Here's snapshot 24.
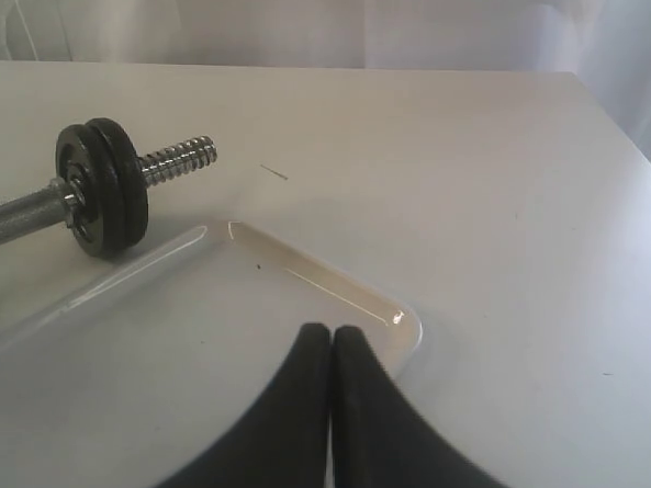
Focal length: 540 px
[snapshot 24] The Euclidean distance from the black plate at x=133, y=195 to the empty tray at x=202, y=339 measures 4 inches.
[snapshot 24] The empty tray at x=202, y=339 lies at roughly 14 inches from the camera.
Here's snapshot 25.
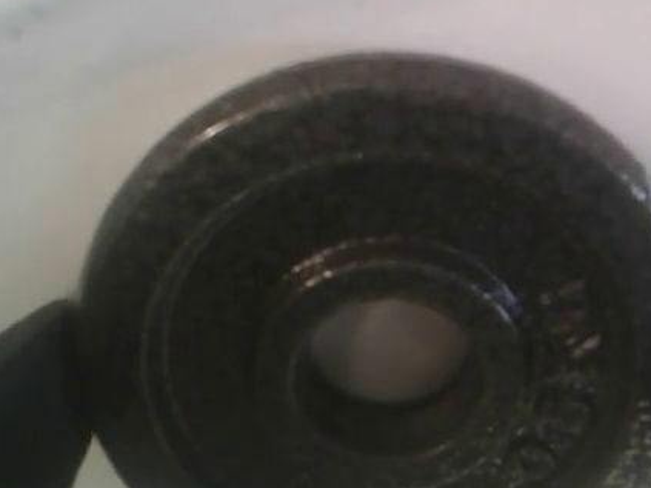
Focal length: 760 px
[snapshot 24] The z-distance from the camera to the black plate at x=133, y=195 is 15 inches.
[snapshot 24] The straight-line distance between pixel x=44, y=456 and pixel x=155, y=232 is 8 inches.
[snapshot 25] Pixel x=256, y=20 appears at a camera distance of 4 inches.
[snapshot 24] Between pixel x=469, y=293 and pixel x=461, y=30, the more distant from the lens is pixel x=461, y=30.
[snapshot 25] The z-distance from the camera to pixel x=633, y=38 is 4 inches.
